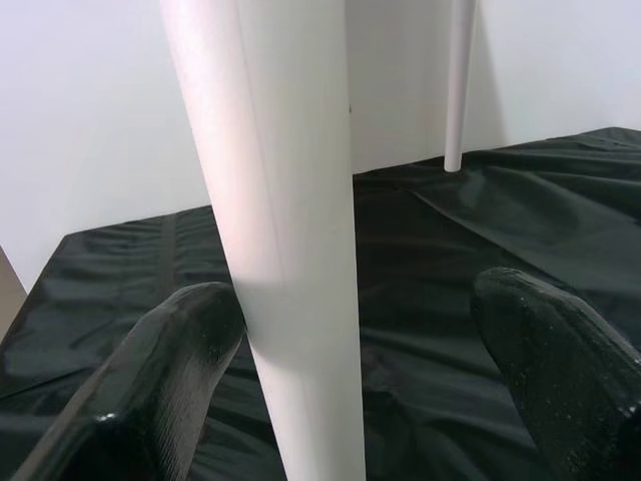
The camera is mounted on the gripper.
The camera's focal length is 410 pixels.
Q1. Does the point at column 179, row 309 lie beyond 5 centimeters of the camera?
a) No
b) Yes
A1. b

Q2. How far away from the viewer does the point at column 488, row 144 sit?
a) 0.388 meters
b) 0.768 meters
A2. b

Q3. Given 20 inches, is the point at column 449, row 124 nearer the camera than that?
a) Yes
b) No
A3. b

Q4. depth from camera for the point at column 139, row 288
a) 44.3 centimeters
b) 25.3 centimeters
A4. a

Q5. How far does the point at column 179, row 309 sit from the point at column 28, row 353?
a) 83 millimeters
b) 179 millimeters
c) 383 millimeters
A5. c

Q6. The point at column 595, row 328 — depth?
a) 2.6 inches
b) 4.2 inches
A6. a

